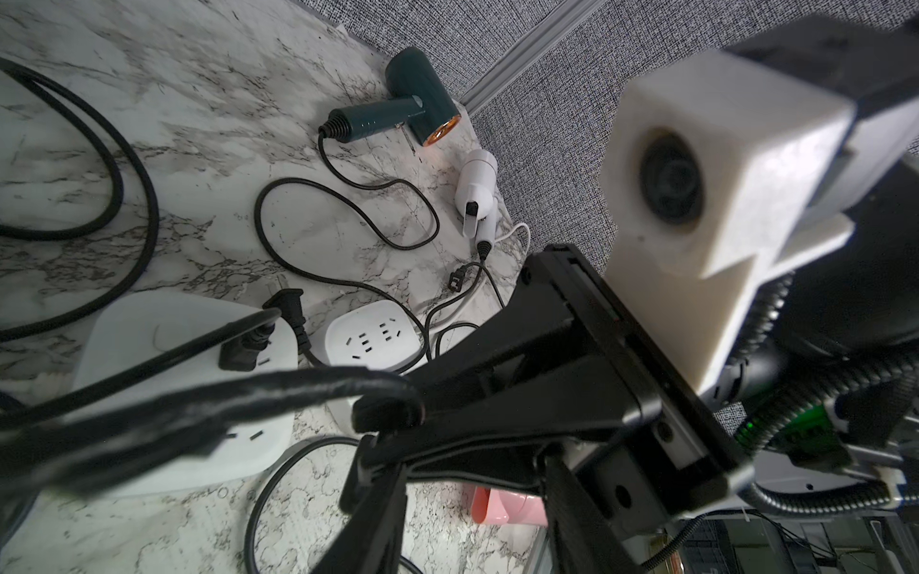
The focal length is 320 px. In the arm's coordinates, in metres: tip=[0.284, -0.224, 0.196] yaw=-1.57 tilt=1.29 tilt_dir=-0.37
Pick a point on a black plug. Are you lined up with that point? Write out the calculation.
Black plug: at (292, 312)
Going straight down, the gripper lands at: (446, 477)
Offset right in the picture ≈ -0.011 m
Offset up in the picture ≈ 0.113 m
Picture right, in the arm's axes = (cos(yaw), sin(yaw)) = (cos(-1.57), sin(-1.57)) = (0.001, -1.000)
Picture up, in the arm's axes = (-sin(yaw), cos(yaw)) = (1.000, 0.001)
Move = offset right × picture right + offset up × picture up = -0.011 × (0.001, -1.000) + 0.113 × (1.000, 0.001) = (0.113, 0.011) m
New position = tip + move = (0.284, -0.224) + (0.113, 0.011) = (0.397, -0.213) m
Length of the move = √(0.113² + 0.011²) = 0.114 m
Lined up (within 0.02 m)? 0.114 ≥ 0.02, so no
